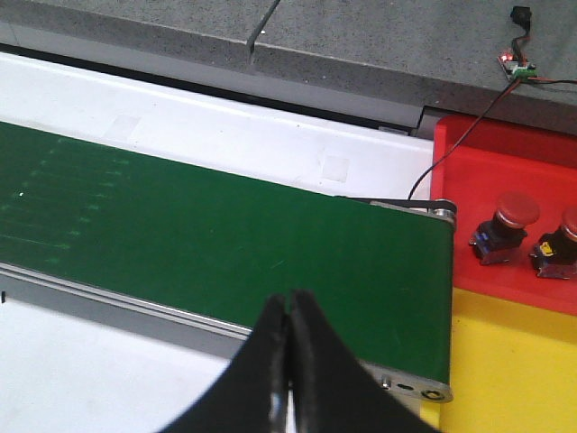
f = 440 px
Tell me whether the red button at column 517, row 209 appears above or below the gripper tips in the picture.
In the picture, the red button at column 517, row 209 is above the gripper tips.

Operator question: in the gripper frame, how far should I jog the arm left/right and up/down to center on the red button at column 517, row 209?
Move 20.9 cm to the right and 7.3 cm down.

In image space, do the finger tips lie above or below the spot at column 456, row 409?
In the photo, the finger tips are above the spot at column 456, row 409.

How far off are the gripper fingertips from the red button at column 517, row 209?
I'd put it at 35.4 cm.

